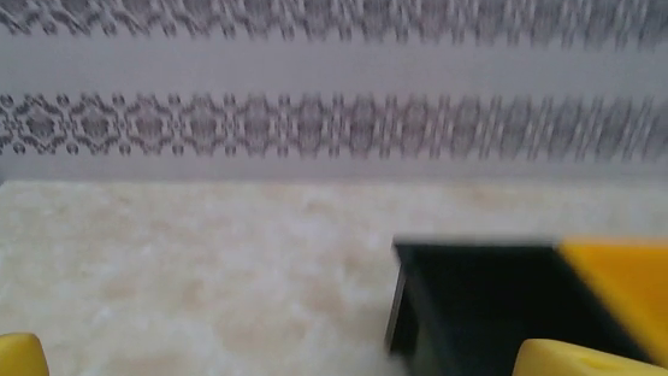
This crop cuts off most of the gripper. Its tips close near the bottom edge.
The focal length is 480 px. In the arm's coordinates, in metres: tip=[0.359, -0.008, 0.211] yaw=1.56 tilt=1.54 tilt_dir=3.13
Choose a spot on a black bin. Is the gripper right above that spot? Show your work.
Black bin: at (500, 335)
Spot straight below the gripper: below the picture
Offset right in the picture ≈ 0.181 m
Offset up in the picture ≈ 0.201 m
Picture right, in the arm's axes = (cos(yaw), sin(yaw)) = (cos(1.56), sin(1.56)) = (0.011, 1.000)
Picture up, in the arm's axes = (-sin(yaw), cos(yaw)) = (-1.000, 0.011)
Move = offset right × picture right + offset up × picture up = 0.181 × (0.011, 1.000) + 0.201 × (-1.000, 0.011) = (-0.199, 0.183) m
Target = tip + move = (0.359, -0.008) + (-0.199, 0.183) = (0.160, 0.175) m
Length of the move = √((-0.199)² + 0.183²) = 0.270 m
Lined up (within 0.02 m)? 0.270 ≥ 0.02, so no
